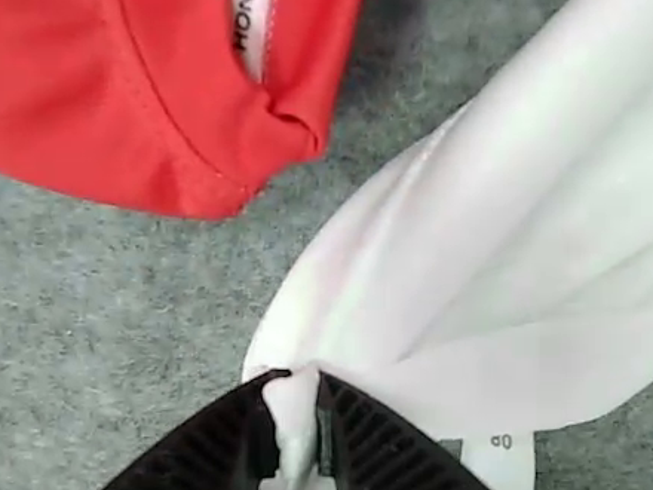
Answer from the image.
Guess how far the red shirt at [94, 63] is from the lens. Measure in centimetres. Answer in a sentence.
From where the picture was taken, the red shirt at [94, 63] is about 12.8 cm away.
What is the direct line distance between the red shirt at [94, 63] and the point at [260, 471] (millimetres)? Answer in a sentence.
Going straight from the red shirt at [94, 63] to the point at [260, 471] covers 81 mm.
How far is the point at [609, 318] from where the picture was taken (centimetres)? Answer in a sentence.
Along the camera's viewing axis, the point at [609, 318] is 16.0 cm out.
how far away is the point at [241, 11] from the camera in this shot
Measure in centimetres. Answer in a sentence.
In camera coordinates, the point at [241, 11] has a depth of 13.2 cm.
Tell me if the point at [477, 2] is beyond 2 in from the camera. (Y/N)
Y.
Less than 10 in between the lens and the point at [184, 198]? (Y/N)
Y.
